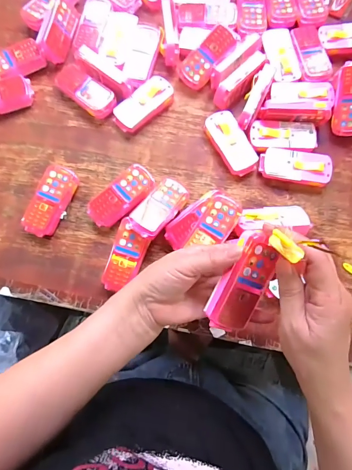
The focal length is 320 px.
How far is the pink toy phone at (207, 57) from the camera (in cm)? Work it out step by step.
Edges: (230, 30), (184, 84)
Actual size across the view ≈ 11.0 cm
Size in pixels = sqrt((230 - 184)^2 + (84 - 30)^2) = 71 px
Depth = focal length * actual size / size in pixels = 320 * 11.0 / 71 = 49.6 cm
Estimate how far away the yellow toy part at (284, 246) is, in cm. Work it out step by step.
Edges: (272, 230), (303, 259)
Actual size across the view ≈ 3.4 cm
Size in pixels = sqrt((303 - 272)^2 + (259 - 230)^2) = 42 px
Depth = focal length * actual size / size in pixels = 320 * 3.4 / 42 = 25.9 cm
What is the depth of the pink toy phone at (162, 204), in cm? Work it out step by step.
Edges: (181, 184), (136, 230)
Actual size across the view ≈ 8.9 cm
Size in pixels = sqrt((181 - 136)^2 + (230 - 184)^2) = 64 px
Depth = focal length * actual size / size in pixels = 320 * 8.9 / 64 = 44.5 cm
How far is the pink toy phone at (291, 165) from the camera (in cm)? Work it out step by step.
Edges: (259, 162), (332, 172)
Actual size across the view ≈ 10.9 cm
Size in pixels = sqrt((332 - 259)^2 + (172 - 162)^2) = 74 px
Depth = focal length * actual size / size in pixels = 320 * 10.9 / 74 = 47.1 cm
